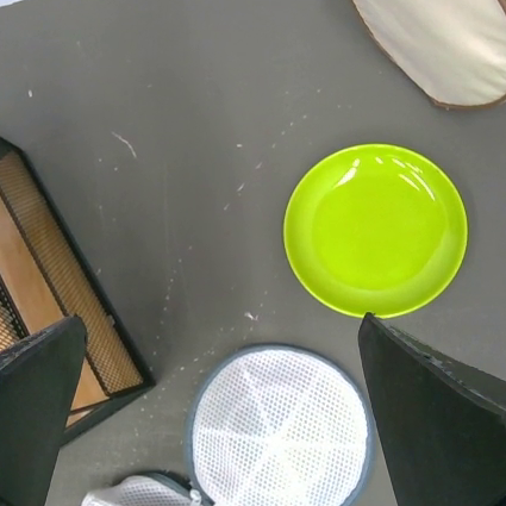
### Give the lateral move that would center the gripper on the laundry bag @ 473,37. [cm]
Right: 17 cm.

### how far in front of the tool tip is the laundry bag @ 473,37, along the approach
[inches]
10 in.

